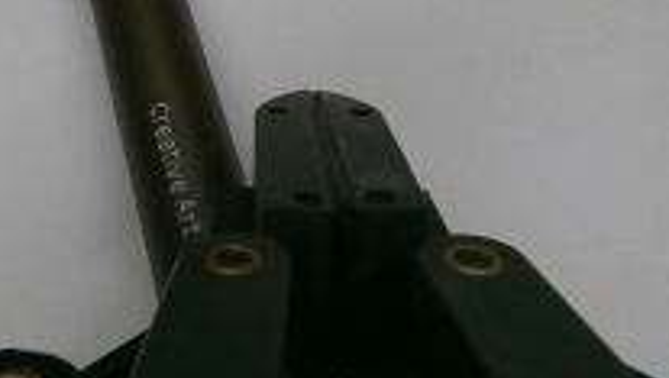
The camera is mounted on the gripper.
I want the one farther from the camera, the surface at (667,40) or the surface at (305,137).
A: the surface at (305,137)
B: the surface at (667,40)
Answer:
B
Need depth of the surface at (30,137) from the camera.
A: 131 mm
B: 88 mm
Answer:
A
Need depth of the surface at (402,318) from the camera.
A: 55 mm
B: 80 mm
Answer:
B
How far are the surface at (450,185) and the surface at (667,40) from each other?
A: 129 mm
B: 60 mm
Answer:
B
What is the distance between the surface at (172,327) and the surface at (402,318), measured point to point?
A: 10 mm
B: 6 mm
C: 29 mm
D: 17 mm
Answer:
C
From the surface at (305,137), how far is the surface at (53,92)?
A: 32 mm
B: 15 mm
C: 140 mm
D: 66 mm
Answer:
D
